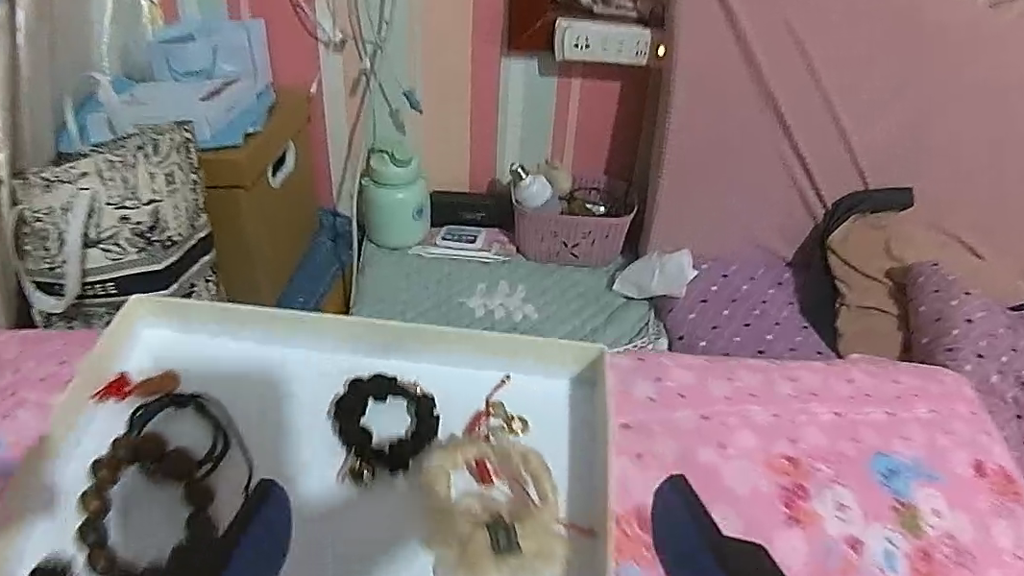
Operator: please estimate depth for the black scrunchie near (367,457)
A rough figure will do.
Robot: 32 cm.
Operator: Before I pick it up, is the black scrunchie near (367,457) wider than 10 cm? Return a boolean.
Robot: False
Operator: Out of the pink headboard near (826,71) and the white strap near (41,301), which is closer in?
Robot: The white strap.
